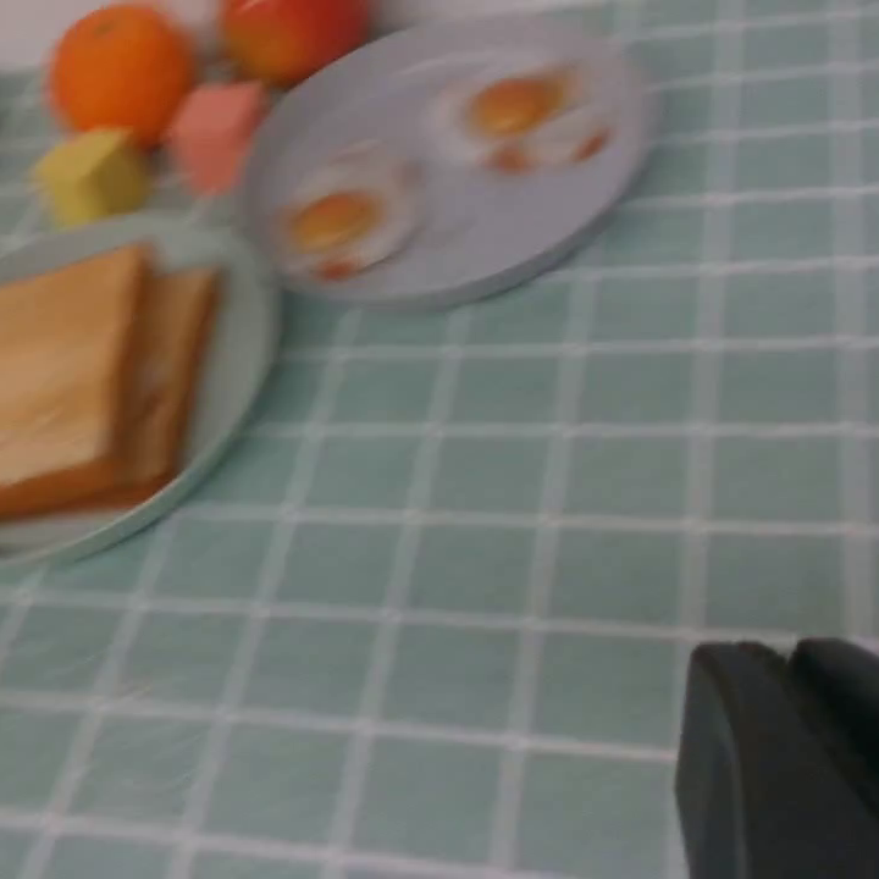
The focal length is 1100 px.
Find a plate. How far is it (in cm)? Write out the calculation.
Position in the image: (501, 224)
Opposite edges: (242, 227), (652, 97)
Size in pixels = √((652 − 242)² + (227 − 97)²) = 430 px
True size ≈ 18.8 cm
Depth = focal length × true size ÷ size in pixels = 1100 × 18.8 ÷ 430 = 48.1 cm
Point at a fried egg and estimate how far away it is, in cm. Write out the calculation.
Position in the image: (349, 215)
Opposite edges: (283, 249), (416, 175)
Size in pixels = √((416 − 283)² + (249 − 175)²) = 152 px
True size ≈ 6.9 cm
Depth = focal length × true size ÷ size in pixels = 1100 × 6.9 ÷ 152 = 49.9 cm
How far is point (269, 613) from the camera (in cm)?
38.5
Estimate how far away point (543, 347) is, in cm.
42.8
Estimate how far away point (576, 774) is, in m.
0.322
